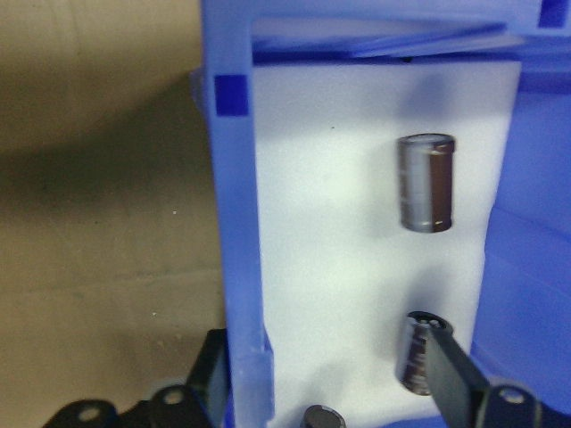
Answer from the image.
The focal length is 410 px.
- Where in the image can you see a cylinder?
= (415, 352)
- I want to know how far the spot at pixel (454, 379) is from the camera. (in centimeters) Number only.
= 12.0
